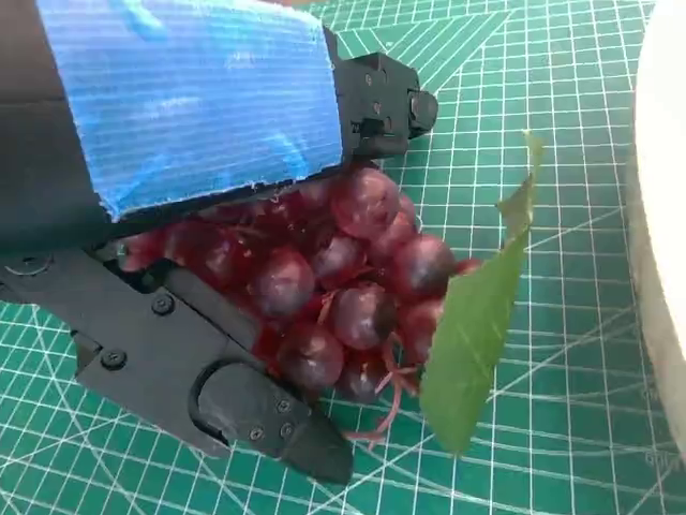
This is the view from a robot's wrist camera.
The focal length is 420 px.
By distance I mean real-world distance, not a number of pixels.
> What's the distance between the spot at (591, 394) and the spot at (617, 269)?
4.1 cm
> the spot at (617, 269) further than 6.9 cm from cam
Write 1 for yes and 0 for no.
1
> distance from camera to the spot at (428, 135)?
Estimated at 18.1 cm.
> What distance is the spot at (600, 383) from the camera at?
Somewhere near 11.1 cm.
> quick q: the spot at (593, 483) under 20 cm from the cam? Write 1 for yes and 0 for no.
1
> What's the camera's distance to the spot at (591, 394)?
Its depth is about 11.0 cm.
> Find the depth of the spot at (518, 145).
Roughly 16.5 cm.
